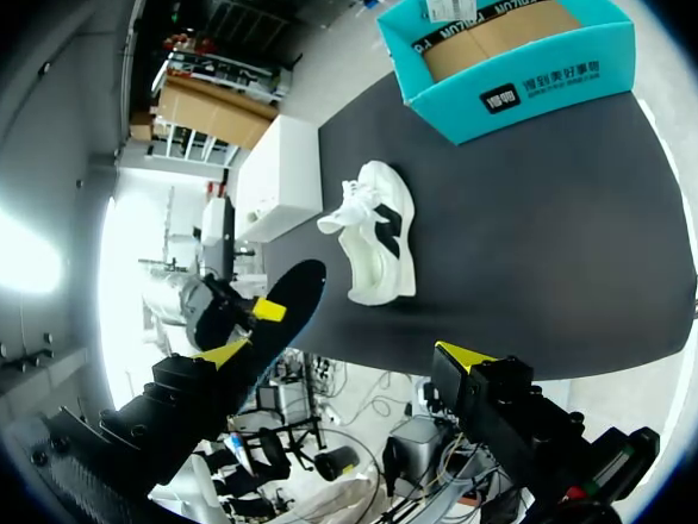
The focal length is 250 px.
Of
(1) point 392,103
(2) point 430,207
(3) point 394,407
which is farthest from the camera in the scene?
(3) point 394,407

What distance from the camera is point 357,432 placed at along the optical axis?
5.212ft

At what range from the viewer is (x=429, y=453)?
0.838m

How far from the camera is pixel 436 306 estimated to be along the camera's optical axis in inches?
16.73

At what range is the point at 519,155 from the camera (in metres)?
0.308

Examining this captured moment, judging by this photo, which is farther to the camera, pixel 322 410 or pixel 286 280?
pixel 322 410

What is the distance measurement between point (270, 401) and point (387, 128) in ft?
6.828

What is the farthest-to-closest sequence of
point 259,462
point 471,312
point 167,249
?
point 167,249 > point 259,462 > point 471,312

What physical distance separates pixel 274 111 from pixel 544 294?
3744mm

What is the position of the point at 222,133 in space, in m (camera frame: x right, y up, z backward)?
(-1.912, 1.928, -3.106)

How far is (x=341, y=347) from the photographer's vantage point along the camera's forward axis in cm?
61.4

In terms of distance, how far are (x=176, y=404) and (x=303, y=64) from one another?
3.805 m

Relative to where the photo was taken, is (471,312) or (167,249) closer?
(471,312)

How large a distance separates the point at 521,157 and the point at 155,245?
496.0 centimetres

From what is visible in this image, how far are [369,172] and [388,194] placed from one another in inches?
2.71

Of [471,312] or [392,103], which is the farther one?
[392,103]

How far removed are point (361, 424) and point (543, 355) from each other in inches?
65.97

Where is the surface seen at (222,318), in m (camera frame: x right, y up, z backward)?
(-0.194, -0.088, -0.347)

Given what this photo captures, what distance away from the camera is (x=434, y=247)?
0.435m

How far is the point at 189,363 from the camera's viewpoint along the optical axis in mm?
69

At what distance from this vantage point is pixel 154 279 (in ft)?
1.367

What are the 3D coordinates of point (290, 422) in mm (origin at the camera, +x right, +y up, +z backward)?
(-489, -1351, -1772)

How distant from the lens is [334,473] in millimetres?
1359
